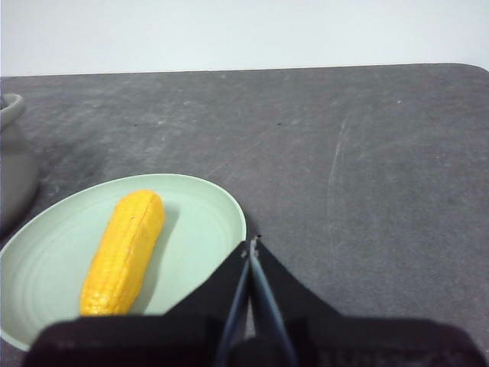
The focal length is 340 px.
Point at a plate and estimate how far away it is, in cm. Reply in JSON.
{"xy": [46, 259], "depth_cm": 29.8}
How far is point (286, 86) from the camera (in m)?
0.651
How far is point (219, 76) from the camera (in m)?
0.739
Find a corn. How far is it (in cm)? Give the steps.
Position in the image: (112, 283)
Edge pixels: (98, 246), (146, 264)
Apparent size = sqrt((146 - 98)^2 + (264 - 246)^2) = 51 px
True size: about 3.8 cm
Distance from the camera = focal length * true size / apparent size = 340 * 3.8 / 51 = 25.3 cm
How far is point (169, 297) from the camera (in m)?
0.261
